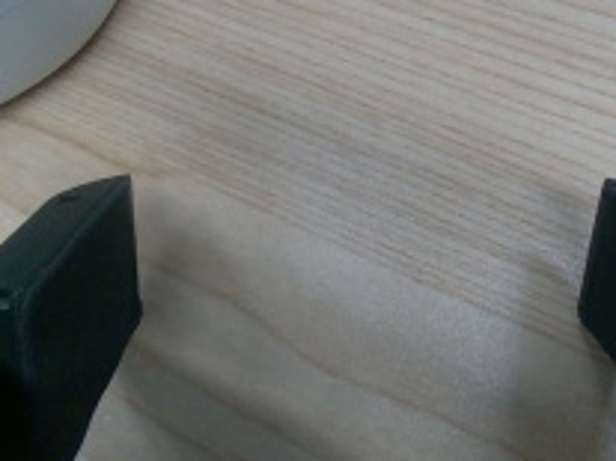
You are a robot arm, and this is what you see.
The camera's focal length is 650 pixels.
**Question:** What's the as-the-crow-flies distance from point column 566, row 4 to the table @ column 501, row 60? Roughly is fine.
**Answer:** 23 millimeters

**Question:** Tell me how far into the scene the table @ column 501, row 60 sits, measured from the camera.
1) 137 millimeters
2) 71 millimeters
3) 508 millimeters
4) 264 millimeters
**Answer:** 1

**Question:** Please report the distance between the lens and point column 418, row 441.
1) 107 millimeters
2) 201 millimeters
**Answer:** 1

